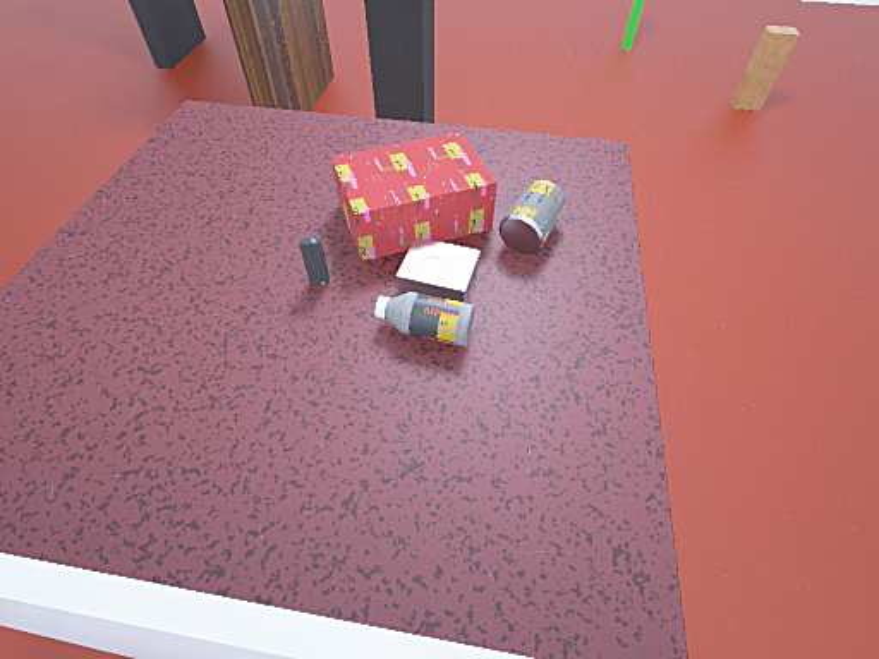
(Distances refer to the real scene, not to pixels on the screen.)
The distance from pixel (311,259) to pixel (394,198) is 153 mm.
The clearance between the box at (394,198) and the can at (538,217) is 23 mm.
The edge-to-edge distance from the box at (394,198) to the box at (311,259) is 60 mm.
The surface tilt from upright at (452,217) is 0 degrees.
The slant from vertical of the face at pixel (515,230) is 0 degrees.
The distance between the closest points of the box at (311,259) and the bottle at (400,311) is 105 mm.
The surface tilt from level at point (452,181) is 0 degrees.
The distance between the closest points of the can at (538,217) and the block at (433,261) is 54 mm.
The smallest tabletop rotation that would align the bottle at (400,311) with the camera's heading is 75 degrees.
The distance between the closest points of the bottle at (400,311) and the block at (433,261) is 31 mm.
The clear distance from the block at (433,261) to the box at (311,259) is 106 mm.
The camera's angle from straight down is 39 degrees.
